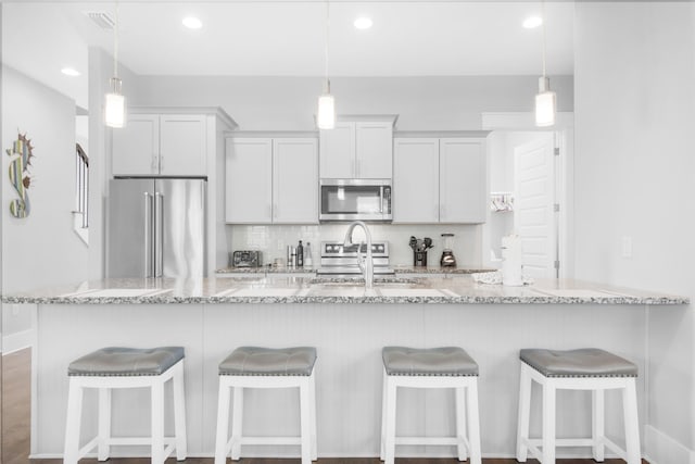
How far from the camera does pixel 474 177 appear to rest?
4.41 m

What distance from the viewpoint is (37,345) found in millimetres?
2318

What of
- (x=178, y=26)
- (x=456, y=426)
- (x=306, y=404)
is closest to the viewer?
(x=306, y=404)

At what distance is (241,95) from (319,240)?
174 centimetres

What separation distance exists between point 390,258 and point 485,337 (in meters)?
2.43

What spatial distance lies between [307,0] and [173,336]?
2.39 metres

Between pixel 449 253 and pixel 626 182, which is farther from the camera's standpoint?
pixel 449 253

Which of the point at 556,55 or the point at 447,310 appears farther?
the point at 556,55

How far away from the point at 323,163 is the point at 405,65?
4.09ft

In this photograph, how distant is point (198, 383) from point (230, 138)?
270 cm

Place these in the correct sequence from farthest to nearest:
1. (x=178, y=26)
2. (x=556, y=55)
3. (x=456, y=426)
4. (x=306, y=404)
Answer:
(x=556, y=55) > (x=178, y=26) > (x=456, y=426) > (x=306, y=404)

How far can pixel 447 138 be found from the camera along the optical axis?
439cm

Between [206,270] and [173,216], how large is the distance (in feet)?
1.86

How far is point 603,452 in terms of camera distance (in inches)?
89.0

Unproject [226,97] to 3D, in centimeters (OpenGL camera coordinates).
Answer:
(-127, 142, -466)

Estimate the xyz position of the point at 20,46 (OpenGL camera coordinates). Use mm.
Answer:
(-2904, 1647, -3930)

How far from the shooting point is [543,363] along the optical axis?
1966 millimetres

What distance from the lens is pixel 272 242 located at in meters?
4.73

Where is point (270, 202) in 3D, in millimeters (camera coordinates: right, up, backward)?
(-762, 292, -4410)

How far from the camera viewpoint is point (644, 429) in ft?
7.67

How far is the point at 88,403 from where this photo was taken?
7.64 ft

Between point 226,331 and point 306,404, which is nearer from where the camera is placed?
point 306,404

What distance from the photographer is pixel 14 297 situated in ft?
6.81
